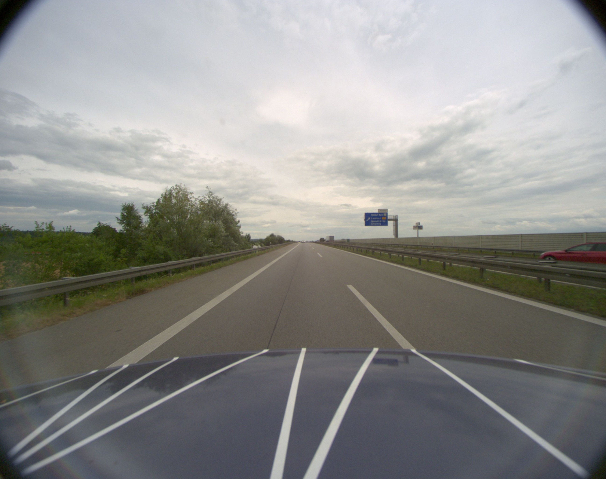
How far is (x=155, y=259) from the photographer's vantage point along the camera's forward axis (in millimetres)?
13363

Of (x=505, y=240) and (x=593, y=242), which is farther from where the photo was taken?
(x=505, y=240)

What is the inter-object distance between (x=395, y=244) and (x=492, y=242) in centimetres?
2489

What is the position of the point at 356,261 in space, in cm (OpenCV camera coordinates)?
(374, 139, 1524)

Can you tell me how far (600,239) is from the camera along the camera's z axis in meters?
15.4

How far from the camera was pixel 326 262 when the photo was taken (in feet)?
50.1

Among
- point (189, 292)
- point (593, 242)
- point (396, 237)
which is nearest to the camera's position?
point (189, 292)

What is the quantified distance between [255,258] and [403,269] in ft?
41.9

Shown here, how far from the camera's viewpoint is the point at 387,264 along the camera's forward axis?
1311 centimetres

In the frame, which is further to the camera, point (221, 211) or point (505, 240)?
point (505, 240)

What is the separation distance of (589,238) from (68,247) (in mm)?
32495

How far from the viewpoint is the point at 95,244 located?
11.3m

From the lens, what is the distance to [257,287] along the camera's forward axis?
765 centimetres

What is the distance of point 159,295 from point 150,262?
9.13 meters

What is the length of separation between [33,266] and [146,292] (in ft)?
28.3

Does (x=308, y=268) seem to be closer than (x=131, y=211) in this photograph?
Yes

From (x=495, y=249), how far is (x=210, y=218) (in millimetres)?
28704

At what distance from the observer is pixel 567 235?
17.4 meters

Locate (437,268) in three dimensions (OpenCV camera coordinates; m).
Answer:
(6.59, 1.33, 10.52)

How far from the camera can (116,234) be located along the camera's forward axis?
17240 mm

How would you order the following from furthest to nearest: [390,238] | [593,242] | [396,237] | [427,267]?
[390,238] > [396,237] > [593,242] > [427,267]

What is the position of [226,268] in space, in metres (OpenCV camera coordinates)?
(-4.81, 1.63, 13.23)

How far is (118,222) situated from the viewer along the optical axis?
17.5 metres
